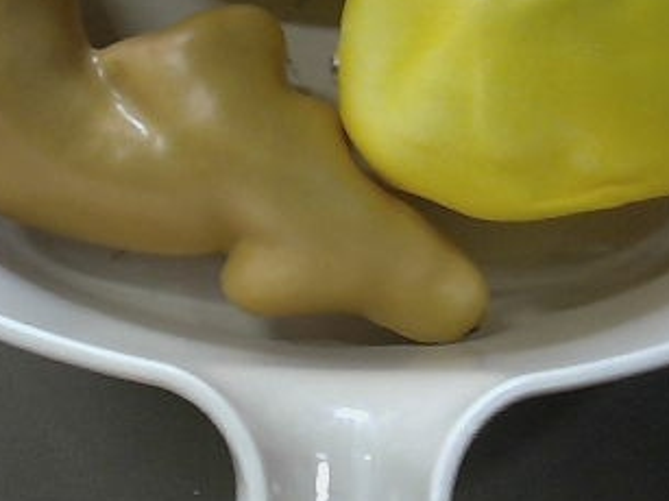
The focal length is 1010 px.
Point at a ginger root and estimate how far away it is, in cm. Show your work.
Location: (164, 144)
Edge pixels: (93, 243), (229, 6)
Apparent span = √((229 − 93)² + (243 − 6)²) = 273 px
Physical span ≈ 4.9 cm
Depth = focal length × physical span / apparent span = 1010 × 4.9 / 273 = 18.1 cm
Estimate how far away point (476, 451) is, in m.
0.216
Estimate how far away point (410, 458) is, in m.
0.140
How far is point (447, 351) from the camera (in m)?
0.179
